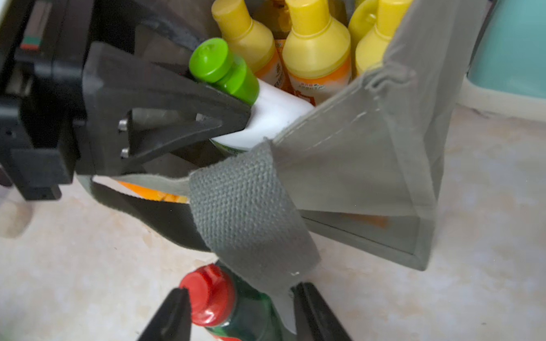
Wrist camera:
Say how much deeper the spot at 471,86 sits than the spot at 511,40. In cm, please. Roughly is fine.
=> About 6 cm
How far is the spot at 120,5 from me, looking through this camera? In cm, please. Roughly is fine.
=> About 12 cm
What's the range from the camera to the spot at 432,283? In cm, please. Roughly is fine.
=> About 31 cm
